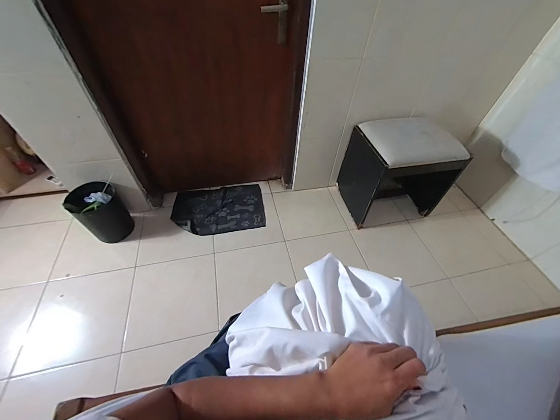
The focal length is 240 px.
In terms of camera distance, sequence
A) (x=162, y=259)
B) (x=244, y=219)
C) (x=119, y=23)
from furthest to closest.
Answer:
(x=244, y=219)
(x=162, y=259)
(x=119, y=23)

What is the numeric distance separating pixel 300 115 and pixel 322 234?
695 millimetres

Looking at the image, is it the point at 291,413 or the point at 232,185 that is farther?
the point at 232,185

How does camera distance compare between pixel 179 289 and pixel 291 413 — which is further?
pixel 179 289

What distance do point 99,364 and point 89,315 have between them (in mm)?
468

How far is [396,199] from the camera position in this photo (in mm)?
1712

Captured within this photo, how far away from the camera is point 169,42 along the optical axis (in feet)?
3.824

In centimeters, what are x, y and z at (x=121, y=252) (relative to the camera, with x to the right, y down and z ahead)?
(-89.1, 23.6, 134.7)

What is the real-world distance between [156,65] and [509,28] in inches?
70.62

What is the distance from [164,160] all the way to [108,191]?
34.8 centimetres

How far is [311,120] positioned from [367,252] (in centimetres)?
82.8

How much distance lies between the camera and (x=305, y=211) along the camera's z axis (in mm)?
1563

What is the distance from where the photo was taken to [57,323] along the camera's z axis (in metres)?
1.309

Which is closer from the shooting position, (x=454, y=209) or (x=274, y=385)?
(x=274, y=385)

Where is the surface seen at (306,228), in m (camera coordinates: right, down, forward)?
(0.161, 0.115, 1.485)

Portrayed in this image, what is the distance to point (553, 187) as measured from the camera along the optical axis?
124.2 centimetres

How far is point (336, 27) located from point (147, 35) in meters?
0.833

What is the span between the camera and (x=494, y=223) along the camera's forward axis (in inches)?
59.66

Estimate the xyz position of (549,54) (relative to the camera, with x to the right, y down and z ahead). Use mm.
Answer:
(1332, -769, 1188)

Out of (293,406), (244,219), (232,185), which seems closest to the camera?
(293,406)

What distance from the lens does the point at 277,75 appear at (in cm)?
122.6

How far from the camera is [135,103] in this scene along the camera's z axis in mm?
1190

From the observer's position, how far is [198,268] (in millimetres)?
1305
